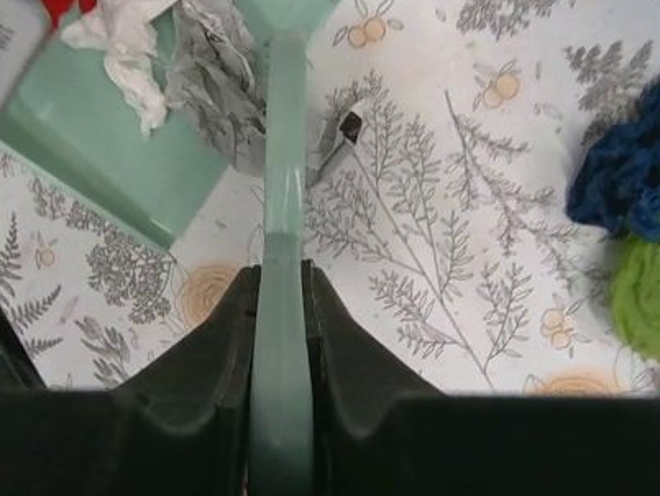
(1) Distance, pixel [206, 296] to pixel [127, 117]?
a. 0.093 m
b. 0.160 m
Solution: a
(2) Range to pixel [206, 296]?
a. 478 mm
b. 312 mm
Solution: b
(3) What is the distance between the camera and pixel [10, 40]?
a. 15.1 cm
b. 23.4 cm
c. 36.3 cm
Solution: a
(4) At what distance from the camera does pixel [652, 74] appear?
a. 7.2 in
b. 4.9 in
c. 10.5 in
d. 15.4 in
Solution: c
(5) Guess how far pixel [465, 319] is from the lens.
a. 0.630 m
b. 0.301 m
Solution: b
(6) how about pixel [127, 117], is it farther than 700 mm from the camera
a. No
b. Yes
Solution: a
